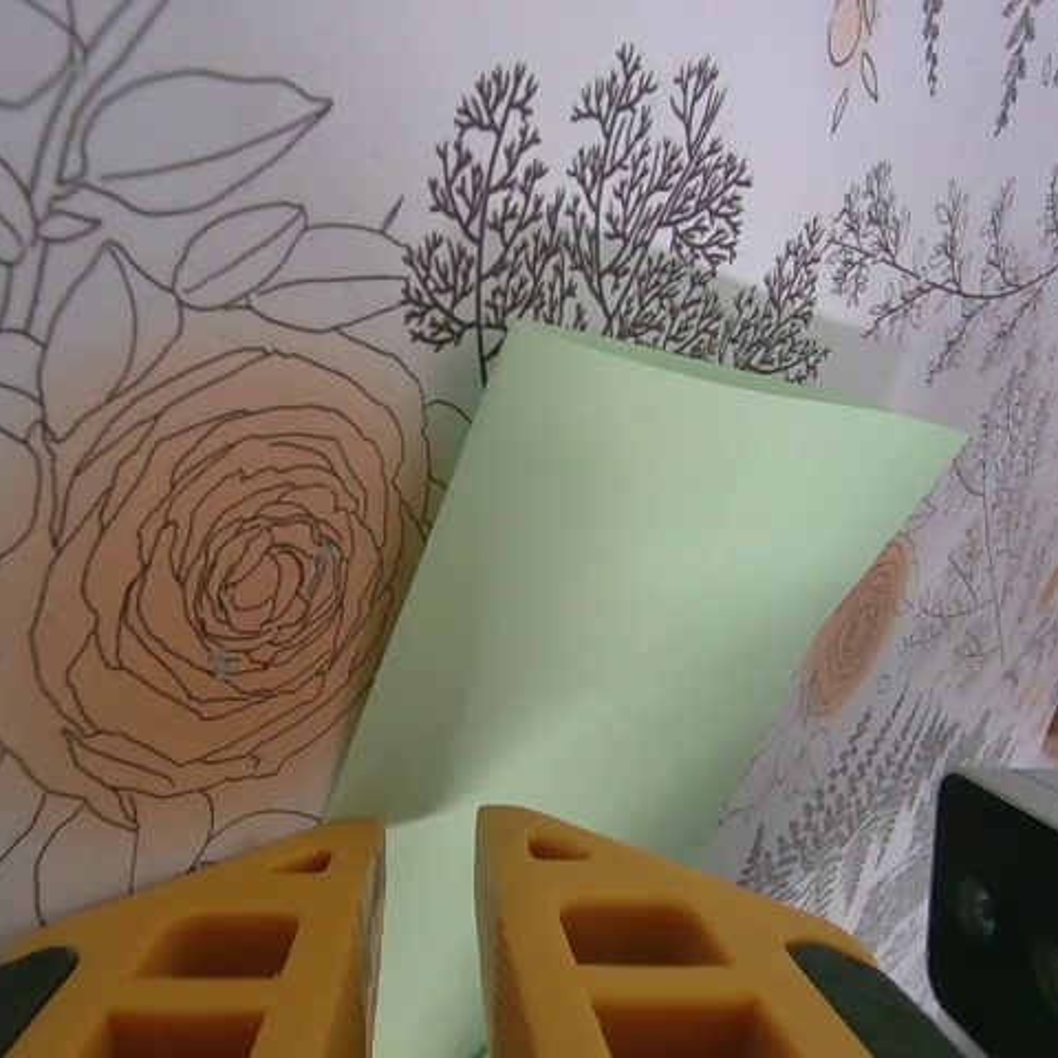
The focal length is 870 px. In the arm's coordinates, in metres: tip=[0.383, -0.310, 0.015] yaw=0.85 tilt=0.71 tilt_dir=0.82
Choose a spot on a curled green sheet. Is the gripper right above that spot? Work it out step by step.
Curled green sheet: at (662, 519)
Going straight down, the gripper lands at: (407, 835)
Error right in the image ≈ 0.037 m
Error up in the image ≈ 0.028 m
Image right, in the arm's axes = (cos(yaw), sin(yaw)) = (cos(0.85), sin(0.85)) = (0.660, 0.751)
Image up, in the arm's axes = (-sin(yaw), cos(yaw)) = (-0.751, 0.660)
Move = error right · image right + error up · image up = 0.037 · (0.660, 0.751) + 0.028 · (-0.751, 0.660) = (0.003, 0.046) m
Goal = tip + move = (0.383, -0.310) + (0.003, 0.046) = (0.386, -0.264) m
Length of the move = √(0.003² + 0.046²) = 0.046 m
Lined up (within 0.02 m)? 0.046 ≥ 0.02, so no
